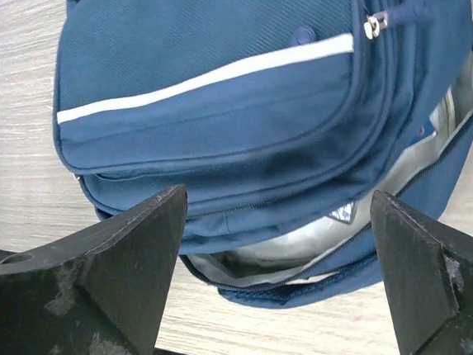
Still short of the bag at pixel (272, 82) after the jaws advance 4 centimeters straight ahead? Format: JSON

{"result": true}

